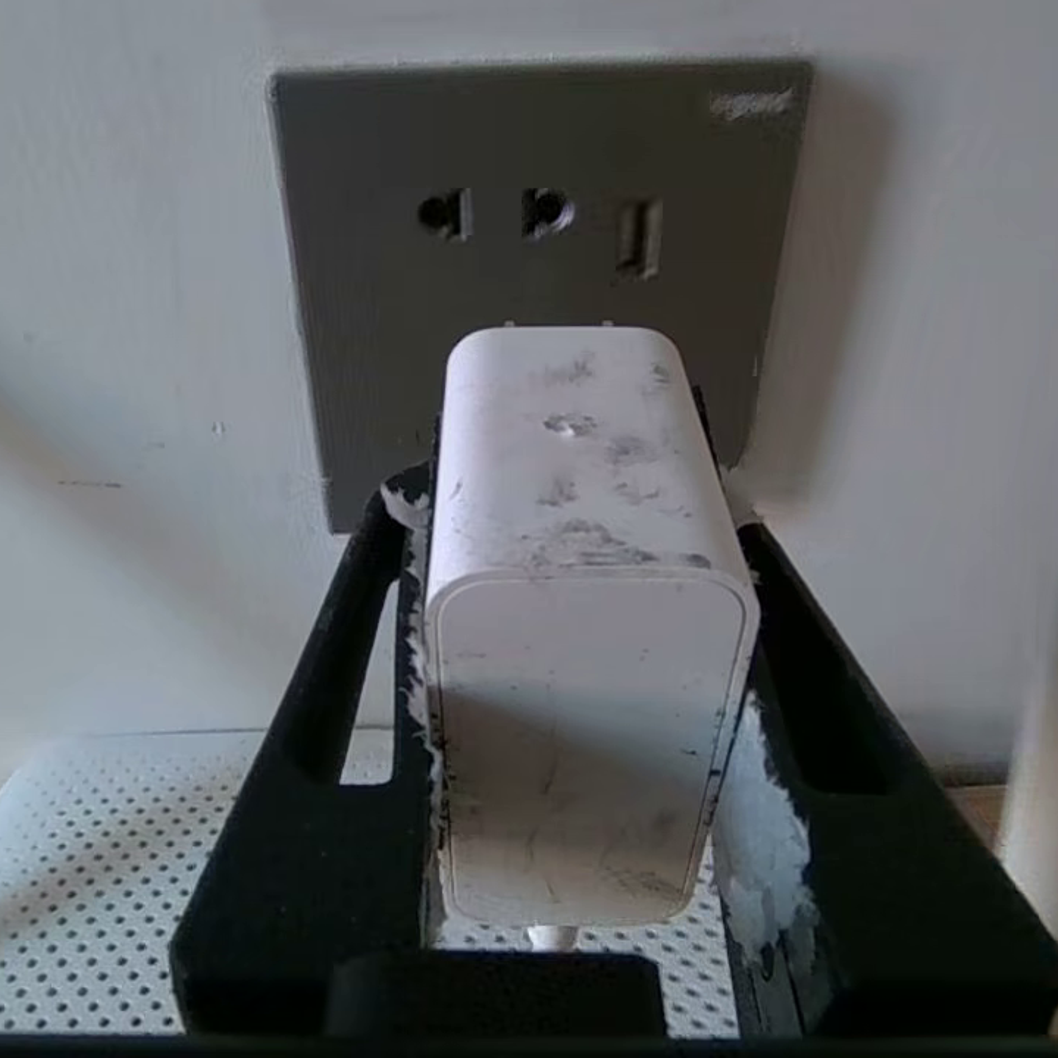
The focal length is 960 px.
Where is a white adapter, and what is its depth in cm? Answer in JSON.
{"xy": [585, 588], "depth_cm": 8.6}
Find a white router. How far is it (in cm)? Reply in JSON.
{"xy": [78, 883], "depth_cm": 21.0}
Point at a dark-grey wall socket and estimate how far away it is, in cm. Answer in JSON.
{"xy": [542, 221], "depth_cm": 16.2}
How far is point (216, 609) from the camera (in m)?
0.222
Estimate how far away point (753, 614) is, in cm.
8.7
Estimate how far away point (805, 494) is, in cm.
20.9
